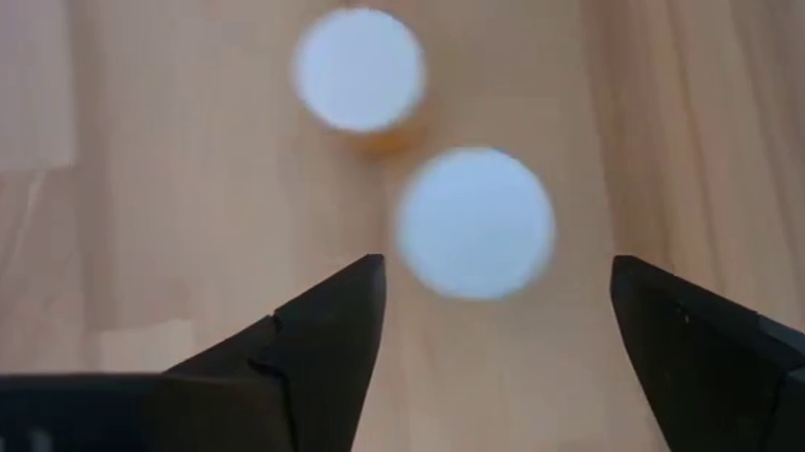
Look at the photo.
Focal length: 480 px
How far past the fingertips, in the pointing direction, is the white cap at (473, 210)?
1.2 inches.
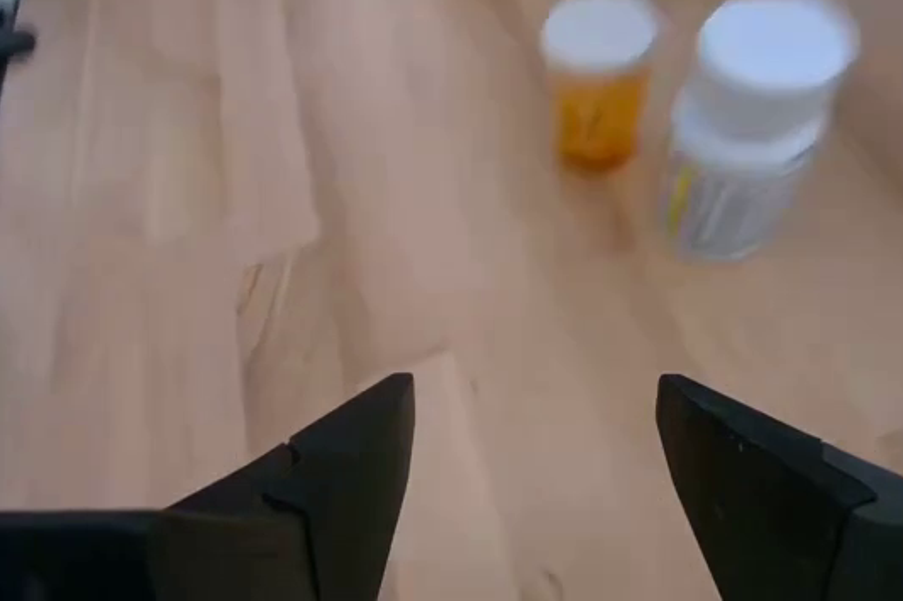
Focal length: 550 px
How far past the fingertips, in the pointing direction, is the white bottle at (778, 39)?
3.2 inches.
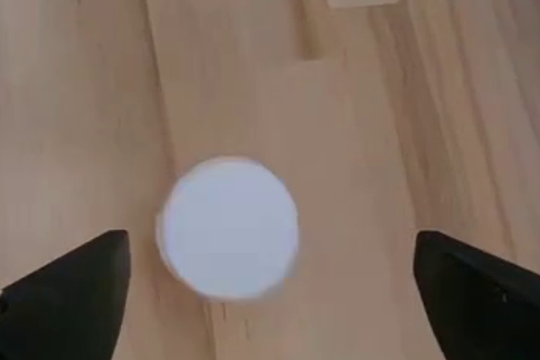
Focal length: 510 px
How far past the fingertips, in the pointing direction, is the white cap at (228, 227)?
1.9 inches.
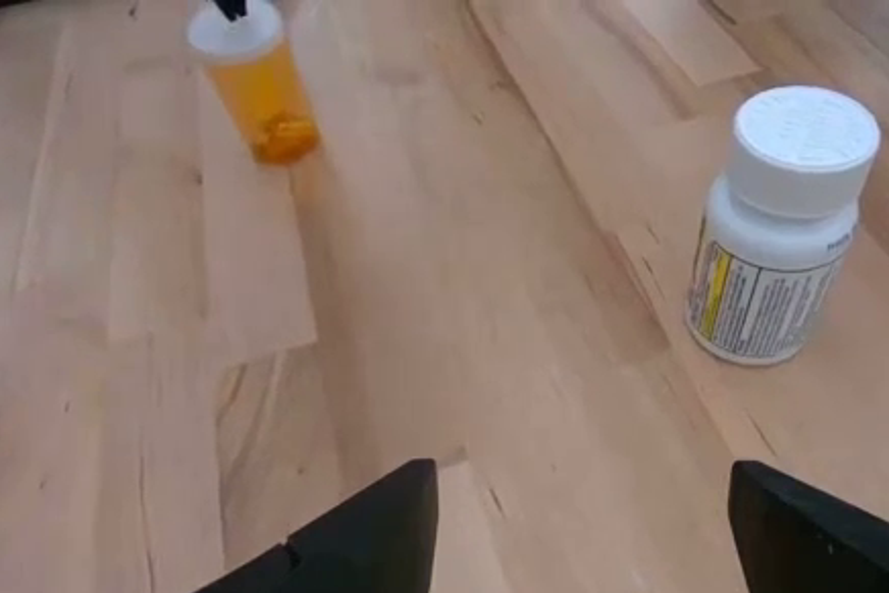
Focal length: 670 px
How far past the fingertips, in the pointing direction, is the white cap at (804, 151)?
4.3 inches.
